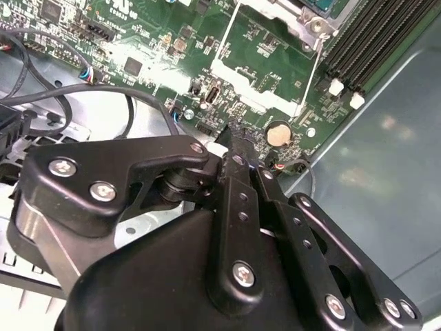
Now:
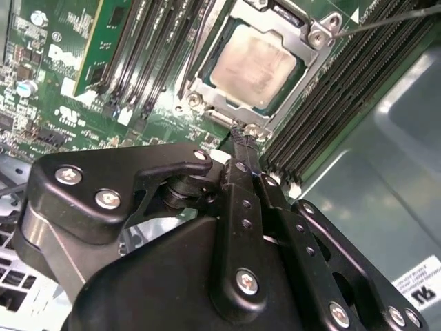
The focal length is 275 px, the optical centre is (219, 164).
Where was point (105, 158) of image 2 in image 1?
on the gripper
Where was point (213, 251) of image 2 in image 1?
on the gripper
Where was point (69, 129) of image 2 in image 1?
[119, 24]
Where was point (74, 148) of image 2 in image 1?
[121, 49]
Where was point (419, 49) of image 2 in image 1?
out of view
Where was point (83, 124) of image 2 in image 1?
[134, 16]
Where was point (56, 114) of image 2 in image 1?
[107, 3]
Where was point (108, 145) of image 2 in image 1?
[159, 45]
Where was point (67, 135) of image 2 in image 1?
[117, 31]
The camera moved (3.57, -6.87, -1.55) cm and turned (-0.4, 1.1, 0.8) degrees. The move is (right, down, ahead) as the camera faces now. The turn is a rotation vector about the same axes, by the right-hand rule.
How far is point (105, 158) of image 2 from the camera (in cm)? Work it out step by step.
Same point in image 1: it moves with the camera, so can't triangulate
Depth by eye ≈ 8.3 cm
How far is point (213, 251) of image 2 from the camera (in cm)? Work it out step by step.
Same point in image 1: it moves with the camera, so can't triangulate
Depth by eye ≈ 7.4 cm
